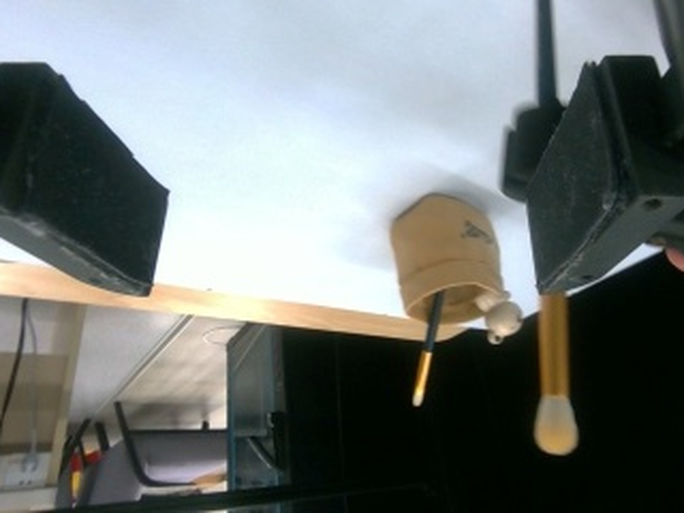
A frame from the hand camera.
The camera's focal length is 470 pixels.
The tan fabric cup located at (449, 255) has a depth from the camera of 31cm.
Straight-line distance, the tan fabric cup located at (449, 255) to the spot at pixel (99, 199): 25cm.
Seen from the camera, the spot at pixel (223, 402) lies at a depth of 345cm.
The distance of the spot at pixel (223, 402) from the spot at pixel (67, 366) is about 217cm.
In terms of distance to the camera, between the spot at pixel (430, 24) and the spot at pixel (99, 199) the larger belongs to the spot at pixel (430, 24).
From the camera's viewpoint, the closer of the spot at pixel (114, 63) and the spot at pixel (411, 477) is the spot at pixel (114, 63).
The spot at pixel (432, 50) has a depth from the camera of 23cm.
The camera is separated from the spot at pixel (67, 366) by 141cm.
